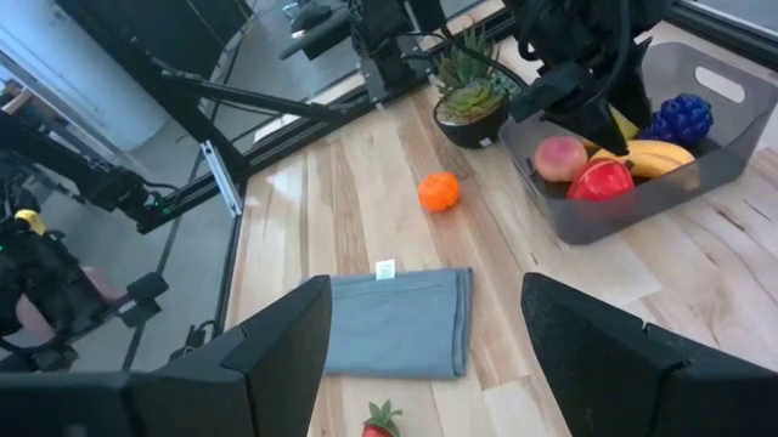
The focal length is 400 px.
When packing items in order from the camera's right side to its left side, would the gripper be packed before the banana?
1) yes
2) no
2)

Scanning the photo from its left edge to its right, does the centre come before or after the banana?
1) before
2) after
1)

